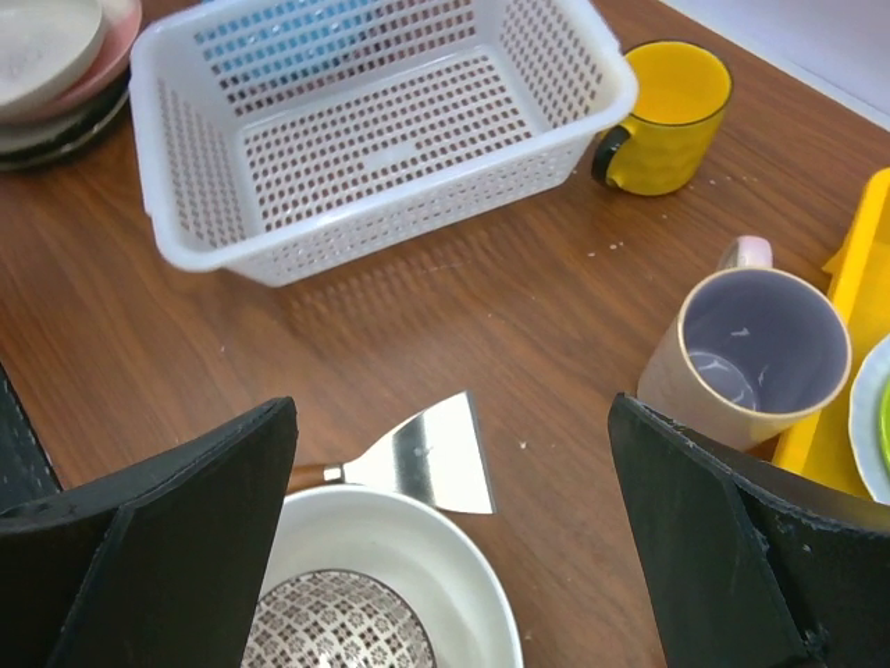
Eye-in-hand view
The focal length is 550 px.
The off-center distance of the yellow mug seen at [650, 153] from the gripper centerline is 0.15 metres to the right.
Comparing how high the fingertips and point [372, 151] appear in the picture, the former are lower.
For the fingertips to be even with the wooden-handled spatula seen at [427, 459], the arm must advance 0.10 metres.
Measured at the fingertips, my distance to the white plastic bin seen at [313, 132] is 0.45 metres.
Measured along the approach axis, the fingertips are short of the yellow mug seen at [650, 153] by 0.29 metres.
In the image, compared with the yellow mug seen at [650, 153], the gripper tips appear lower.
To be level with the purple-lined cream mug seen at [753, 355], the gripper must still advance 0.14 metres.
